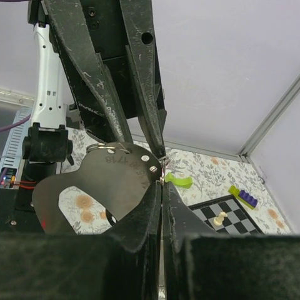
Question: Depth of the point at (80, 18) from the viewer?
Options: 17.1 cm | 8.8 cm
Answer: 17.1 cm

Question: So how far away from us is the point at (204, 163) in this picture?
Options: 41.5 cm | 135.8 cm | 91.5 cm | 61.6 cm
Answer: 91.5 cm

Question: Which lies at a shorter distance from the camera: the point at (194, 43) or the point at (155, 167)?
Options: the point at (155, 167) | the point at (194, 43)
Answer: the point at (155, 167)

